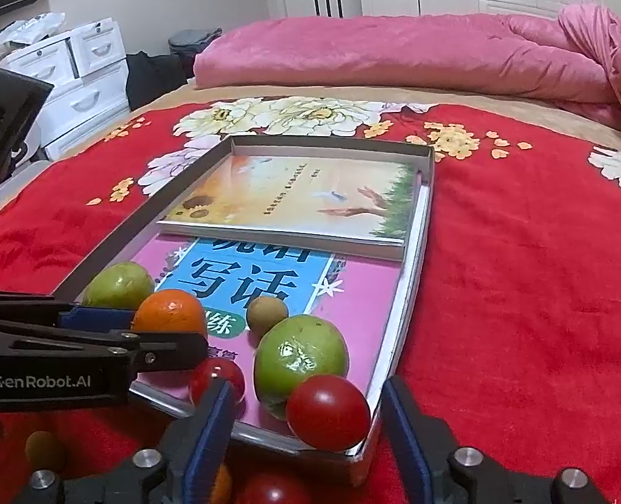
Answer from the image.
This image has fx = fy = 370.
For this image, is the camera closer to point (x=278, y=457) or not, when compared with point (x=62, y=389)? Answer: No
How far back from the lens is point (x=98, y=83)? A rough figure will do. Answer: 50 inches
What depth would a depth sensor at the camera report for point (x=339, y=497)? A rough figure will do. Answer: 5 inches
